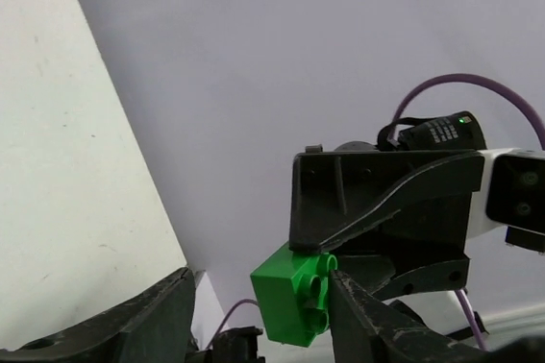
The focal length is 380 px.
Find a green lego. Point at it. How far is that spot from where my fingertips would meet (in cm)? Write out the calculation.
Where the fingertips would meet: pixel (259, 276), depth ≈ 14.9 cm
Green lego: pixel (290, 282), depth ≈ 13.9 cm
Forward = object depth - fingertip depth = 13.9 - 14.9 = -1.0 cm
Right of the fingertips ≈ 1.2 cm
Down from the fingertips ≈ 0.1 cm
Total distance = √(forward² + right² + down²) = √((-1.0)² + 1.2² + 0.1²) = 1.6 cm
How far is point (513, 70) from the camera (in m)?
0.664
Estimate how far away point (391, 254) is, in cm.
22.4
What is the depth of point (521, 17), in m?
0.635
